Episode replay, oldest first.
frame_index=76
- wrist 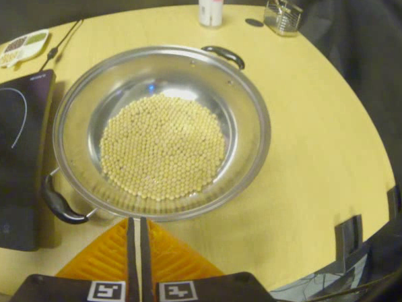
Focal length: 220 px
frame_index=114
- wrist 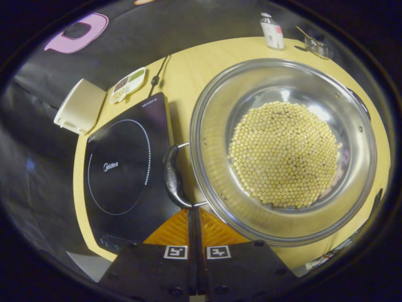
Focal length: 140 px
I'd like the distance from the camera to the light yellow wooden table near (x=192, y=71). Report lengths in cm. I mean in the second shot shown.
Maybe 30.2 centimeters.
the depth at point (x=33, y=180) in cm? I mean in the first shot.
Roughly 20.6 centimeters from the viewpoint.
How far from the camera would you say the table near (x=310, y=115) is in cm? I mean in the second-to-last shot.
Approximately 37.0 centimeters.
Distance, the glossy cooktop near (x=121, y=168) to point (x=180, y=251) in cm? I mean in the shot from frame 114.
Around 18.4 centimeters, point to point.
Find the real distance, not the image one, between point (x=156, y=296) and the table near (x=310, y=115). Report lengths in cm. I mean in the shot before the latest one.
Around 40.1 centimeters.
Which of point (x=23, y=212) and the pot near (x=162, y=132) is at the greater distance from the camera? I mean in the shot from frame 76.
The pot near (x=162, y=132) is further away.
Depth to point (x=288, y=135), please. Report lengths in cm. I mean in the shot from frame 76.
The depth is 34.2 centimeters.
